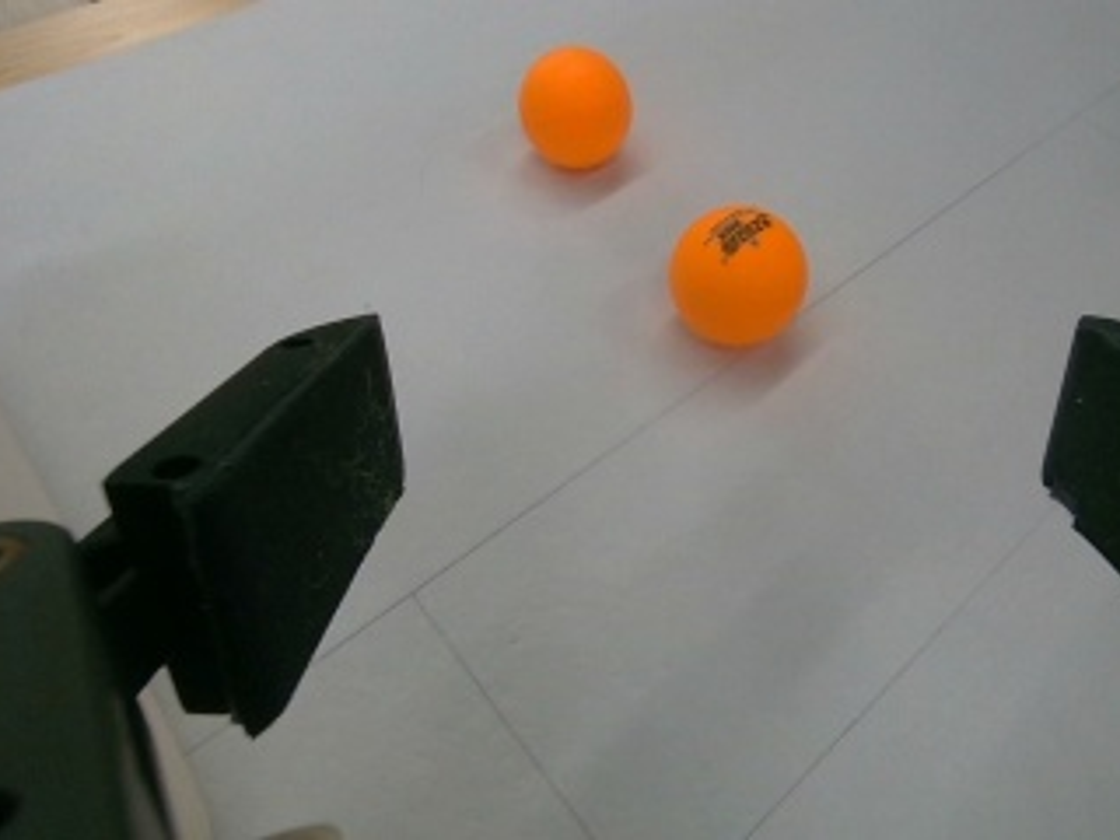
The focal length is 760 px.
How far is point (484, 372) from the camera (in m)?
0.225
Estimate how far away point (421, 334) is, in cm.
23.3
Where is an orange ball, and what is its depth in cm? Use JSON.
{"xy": [575, 92], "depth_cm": 25.3}
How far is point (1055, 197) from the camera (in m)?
0.276
